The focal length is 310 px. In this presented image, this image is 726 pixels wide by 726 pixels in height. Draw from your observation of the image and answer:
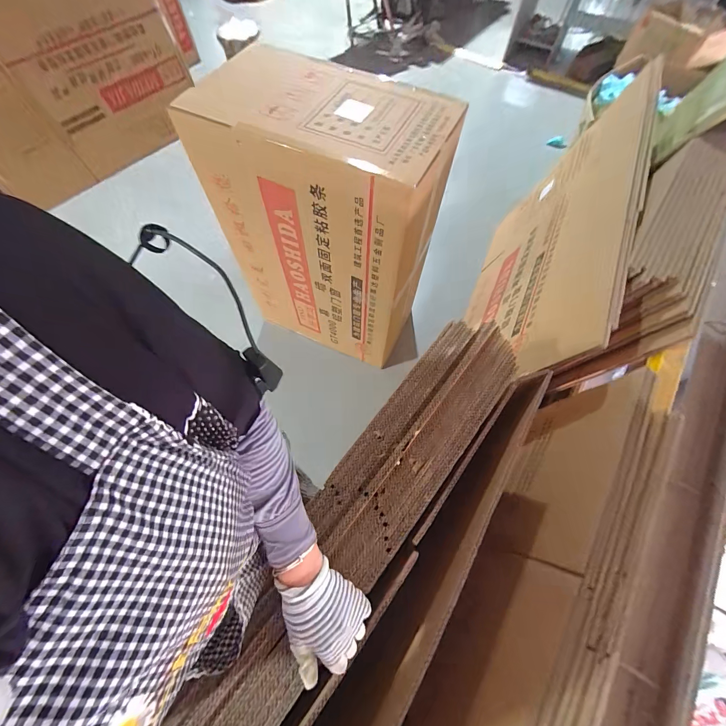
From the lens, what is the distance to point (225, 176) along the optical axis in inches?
37.82

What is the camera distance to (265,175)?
893 mm

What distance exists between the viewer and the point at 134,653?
17.3cm

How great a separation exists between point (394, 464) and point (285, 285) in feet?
3.771

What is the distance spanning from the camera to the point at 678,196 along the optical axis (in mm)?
931

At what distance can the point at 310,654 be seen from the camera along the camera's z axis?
392 millimetres

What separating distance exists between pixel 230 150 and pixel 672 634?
2.172 metres

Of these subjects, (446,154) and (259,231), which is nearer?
(446,154)

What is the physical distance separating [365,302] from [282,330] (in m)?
0.654

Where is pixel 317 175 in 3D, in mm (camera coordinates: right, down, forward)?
(-120, -488, 818)

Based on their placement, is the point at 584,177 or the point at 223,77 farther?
the point at 584,177

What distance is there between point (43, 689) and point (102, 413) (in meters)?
0.131

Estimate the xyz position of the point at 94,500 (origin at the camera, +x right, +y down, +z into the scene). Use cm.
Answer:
(-13.5, 6.9, 15.8)

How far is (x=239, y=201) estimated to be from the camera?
1.035m

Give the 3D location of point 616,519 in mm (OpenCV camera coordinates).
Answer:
(407, 251, 504)

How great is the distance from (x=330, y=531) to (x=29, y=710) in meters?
0.365

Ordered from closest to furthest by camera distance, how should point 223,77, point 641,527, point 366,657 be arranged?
1. point 641,527
2. point 366,657
3. point 223,77

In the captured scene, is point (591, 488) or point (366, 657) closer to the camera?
point (366, 657)

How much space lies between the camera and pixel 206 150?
909mm

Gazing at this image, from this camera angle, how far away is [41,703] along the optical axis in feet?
0.484

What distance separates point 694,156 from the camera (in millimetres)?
937

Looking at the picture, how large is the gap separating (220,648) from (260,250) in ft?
3.810

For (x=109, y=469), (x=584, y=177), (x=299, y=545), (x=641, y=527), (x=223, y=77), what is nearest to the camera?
(x=109, y=469)
